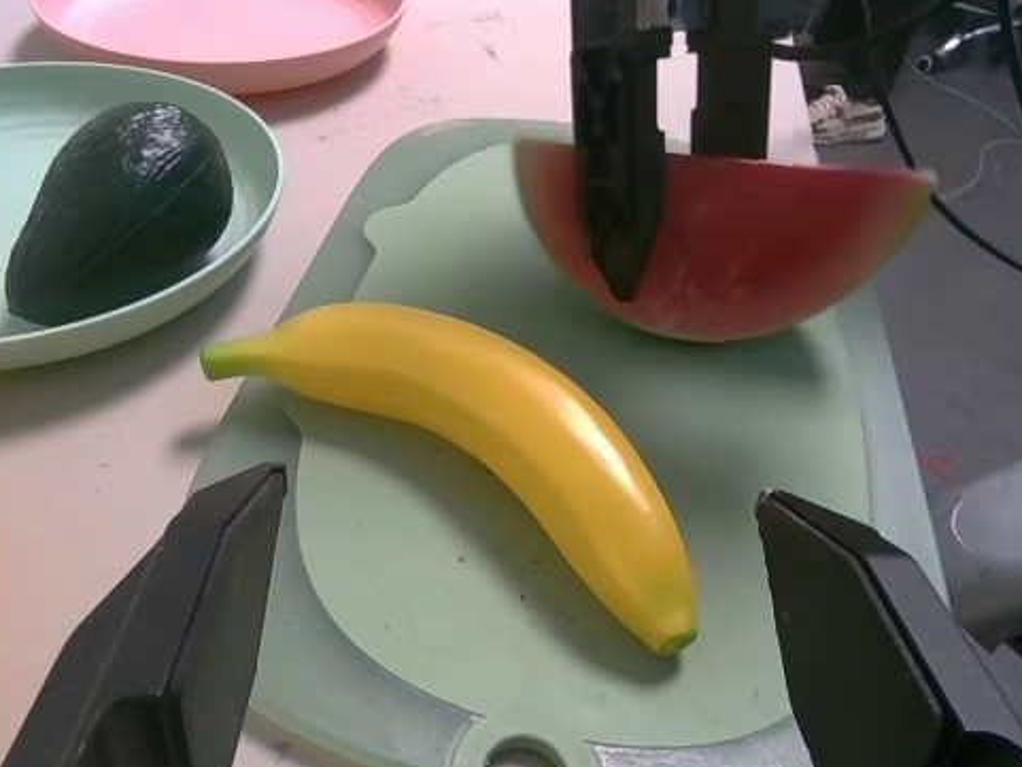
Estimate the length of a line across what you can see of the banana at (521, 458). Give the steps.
Actual size: about 14.1 cm
Endpoints: (293, 318), (687, 560)
Size in pixels = sqrt((687 - 293)^2 + (560 - 318)^2) = 462 px
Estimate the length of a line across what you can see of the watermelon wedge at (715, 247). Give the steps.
Actual size: about 6.1 cm
Endpoints: (708, 340), (723, 157)
Size in pixels = sqrt((723 - 708)^2 + (340 - 157)^2) = 184 px
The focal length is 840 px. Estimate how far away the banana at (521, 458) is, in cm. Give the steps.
Depth = focal length * actual size / size in pixels = 840 * 14.1 / 462 = 25.6 cm
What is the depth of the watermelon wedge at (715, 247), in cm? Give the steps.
Depth = focal length * actual size / size in pixels = 840 * 6.1 / 184 = 27.8 cm
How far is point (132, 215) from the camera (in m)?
0.28
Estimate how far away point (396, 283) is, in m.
0.33
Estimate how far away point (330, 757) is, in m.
0.20
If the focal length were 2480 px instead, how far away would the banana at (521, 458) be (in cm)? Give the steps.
Depth = focal length * actual size / size in pixels = 2480 * 14.1 / 462 = 75.7 cm
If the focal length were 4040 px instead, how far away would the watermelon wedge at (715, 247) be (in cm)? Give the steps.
Depth = focal length * actual size / size in pixels = 4040 * 6.1 / 184 = 133.9 cm
